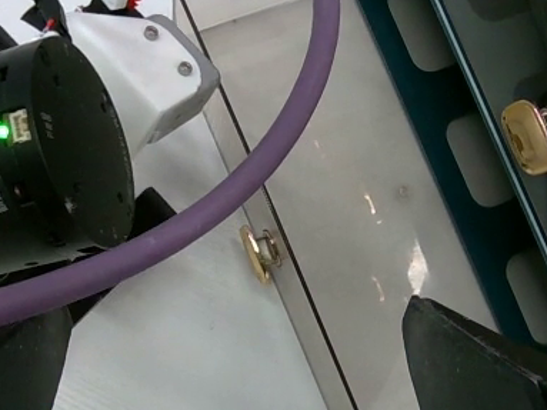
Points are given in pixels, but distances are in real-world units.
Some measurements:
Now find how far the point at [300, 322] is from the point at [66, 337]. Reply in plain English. I get 8.9 inches.
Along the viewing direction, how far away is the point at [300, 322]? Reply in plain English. That's 14.0 inches.
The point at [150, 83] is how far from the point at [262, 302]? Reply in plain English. They're about 8.1 inches apart.
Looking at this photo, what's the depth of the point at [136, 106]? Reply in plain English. 8.0 inches.
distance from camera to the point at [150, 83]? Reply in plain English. It's roughly 8.1 inches from the lens.
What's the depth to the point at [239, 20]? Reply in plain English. I'd say 15.9 inches.
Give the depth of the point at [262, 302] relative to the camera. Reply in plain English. The depth is 14.8 inches.
